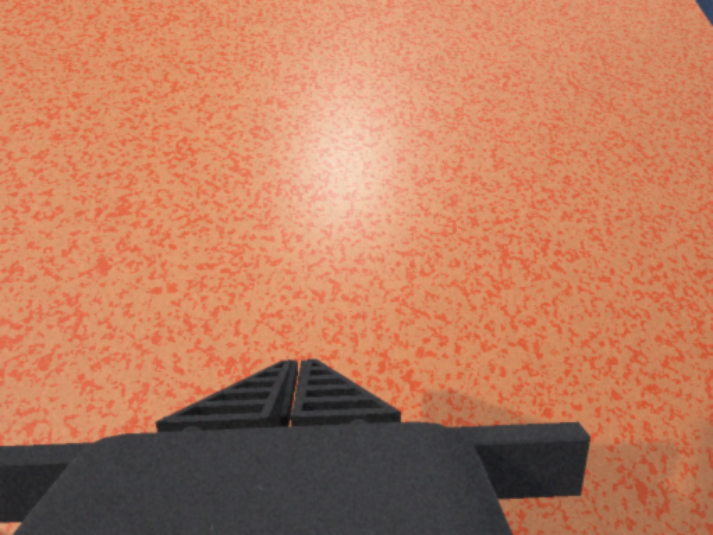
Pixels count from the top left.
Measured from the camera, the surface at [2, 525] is 6.5 in away.
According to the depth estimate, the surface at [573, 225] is 10.8 in from the camera.
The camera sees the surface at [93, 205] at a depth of 9.6 in.
